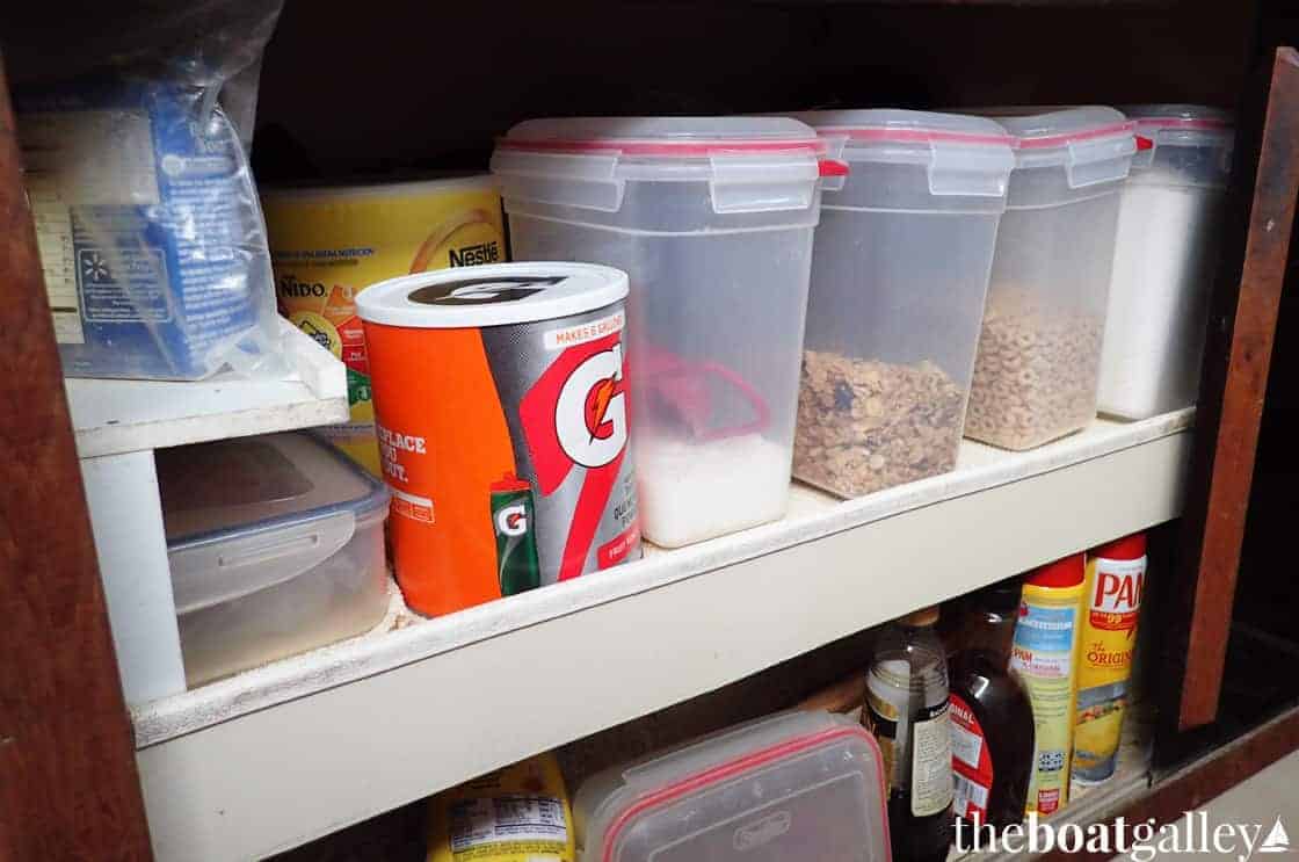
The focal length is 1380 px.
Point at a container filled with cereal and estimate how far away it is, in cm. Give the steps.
Pixel: (898, 295)
Edge pixels: (862, 493), (929, 114)
Apparent size = √((929 - 862)² + (493 - 114)²) = 385 px
Actual size ≈ 23.7 cm
Distance = focal length × actual size / apparent size = 1380 × 23.7 / 385 = 85.0 cm
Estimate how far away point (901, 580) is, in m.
0.861
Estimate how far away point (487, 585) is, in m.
0.715
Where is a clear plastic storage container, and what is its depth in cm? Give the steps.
Pixel: (688, 289)
Edge pixels: (640, 121), (754, 523)
Apparent size = √((754 - 640)² + (523 - 121)²) = 418 px
Actual size ≈ 23.7 cm
Distance = focal length × actual size / apparent size = 1380 × 23.7 / 418 = 78.2 cm
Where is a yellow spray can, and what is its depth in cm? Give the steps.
Pixel: (1050, 674)
Edge pixels: (1047, 811), (1056, 562)
Apparent size = √((1056 - 1047)² + (811 - 562)²) = 249 px
Actual size ≈ 18.3 cm
Distance = focal length × actual size / apparent size = 1380 × 18.3 / 249 = 101.4 cm
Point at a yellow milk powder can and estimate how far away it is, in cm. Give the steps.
Pixel: (369, 255)
Edge pixels: (320, 429), (432, 180)
Apparent size = √((432 - 320)² + (429 - 180)²) = 273 px
Actual size ≈ 15.6 cm
Distance = focal length × actual size / apparent size = 1380 × 15.6 / 273 = 78.9 cm
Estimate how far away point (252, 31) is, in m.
0.670
